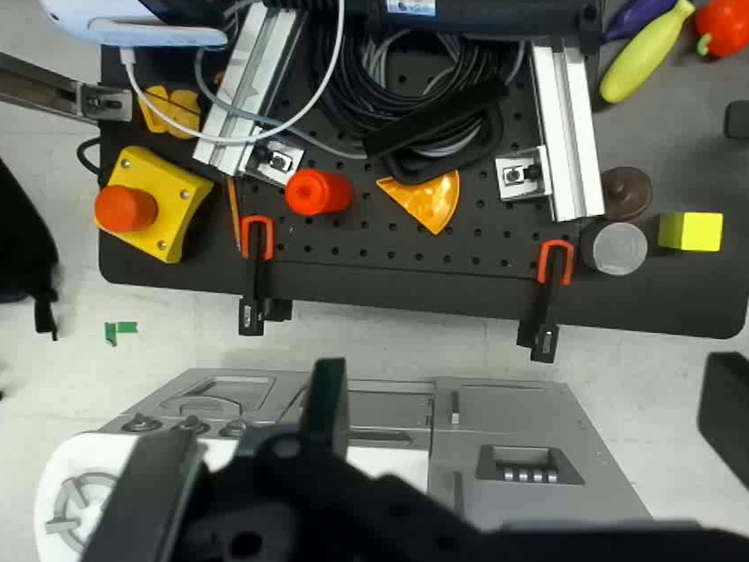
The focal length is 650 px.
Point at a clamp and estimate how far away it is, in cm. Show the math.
Pixel: (539, 330)
Opposite edges: (532, 360), (558, 240)
Apparent size = √((558 − 532)² + (360 − 240)²) = 123 px
True size ≈ 10.8 cm
Depth = focal length × true size ÷ apparent size = 650 × 10.8 ÷ 123 = 57.1 cm
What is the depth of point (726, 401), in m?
0.150
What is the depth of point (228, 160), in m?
0.550
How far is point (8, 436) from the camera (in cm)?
148.6
